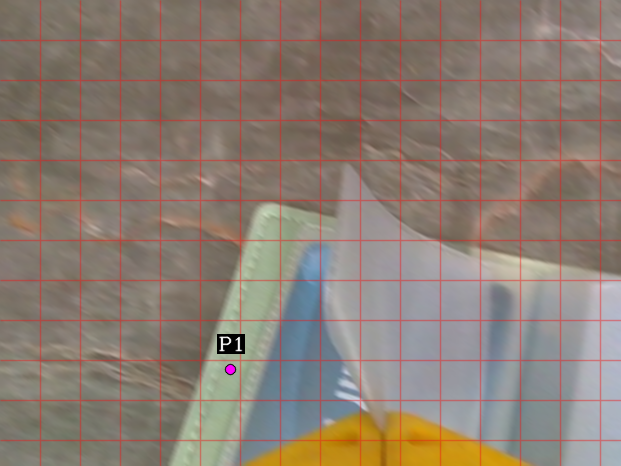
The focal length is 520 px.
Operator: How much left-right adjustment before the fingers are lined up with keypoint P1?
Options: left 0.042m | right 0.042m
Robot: left 0.042m
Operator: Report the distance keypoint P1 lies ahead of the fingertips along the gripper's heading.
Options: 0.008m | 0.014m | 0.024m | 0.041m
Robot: 0.041m
